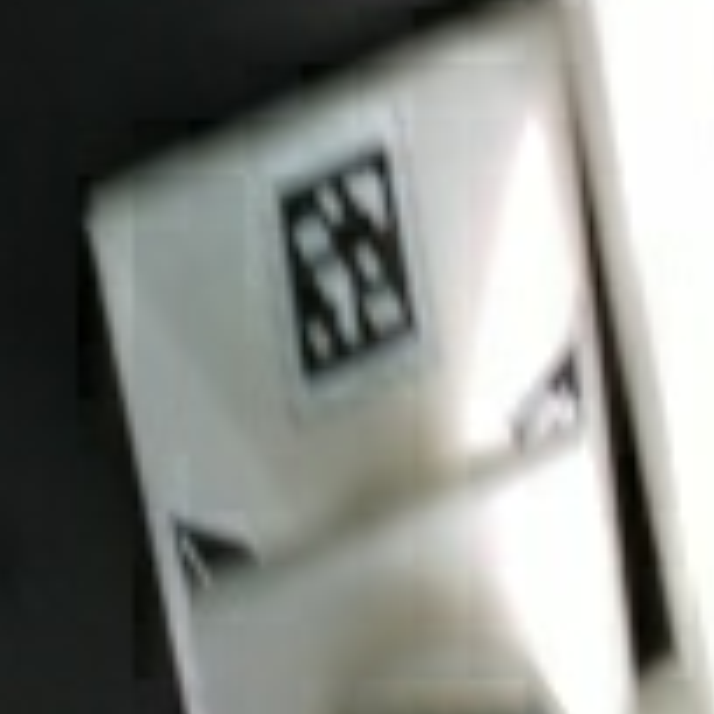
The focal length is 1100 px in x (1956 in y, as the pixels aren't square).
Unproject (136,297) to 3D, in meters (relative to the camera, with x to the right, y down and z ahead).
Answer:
(-0.039, -0.006, 0.192)

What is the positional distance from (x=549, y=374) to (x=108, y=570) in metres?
0.088

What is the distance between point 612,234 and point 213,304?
0.069 m

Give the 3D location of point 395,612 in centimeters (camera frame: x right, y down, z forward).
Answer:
(0.5, 1.9, 15.0)

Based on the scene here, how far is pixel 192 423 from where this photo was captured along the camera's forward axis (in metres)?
0.195

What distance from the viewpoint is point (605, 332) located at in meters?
0.215

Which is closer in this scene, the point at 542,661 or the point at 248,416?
the point at 542,661

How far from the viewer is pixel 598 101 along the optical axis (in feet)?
0.586

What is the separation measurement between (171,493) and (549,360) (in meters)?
0.069

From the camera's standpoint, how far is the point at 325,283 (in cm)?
18.9

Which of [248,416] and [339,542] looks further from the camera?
[248,416]

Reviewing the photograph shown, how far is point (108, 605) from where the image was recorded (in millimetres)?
219

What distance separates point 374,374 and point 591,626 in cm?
4.8

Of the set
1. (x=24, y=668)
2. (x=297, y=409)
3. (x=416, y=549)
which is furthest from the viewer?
(x=24, y=668)

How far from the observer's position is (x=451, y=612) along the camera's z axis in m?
0.151

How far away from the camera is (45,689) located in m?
0.222

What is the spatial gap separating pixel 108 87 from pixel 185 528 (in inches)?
1.84

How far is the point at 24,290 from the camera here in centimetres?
20.2

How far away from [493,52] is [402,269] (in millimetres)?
26

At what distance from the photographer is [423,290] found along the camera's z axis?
7.42 inches

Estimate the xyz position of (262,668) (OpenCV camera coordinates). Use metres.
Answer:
(-0.013, 0.024, 0.152)

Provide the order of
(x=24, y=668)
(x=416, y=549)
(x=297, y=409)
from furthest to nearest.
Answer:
(x=24, y=668), (x=297, y=409), (x=416, y=549)
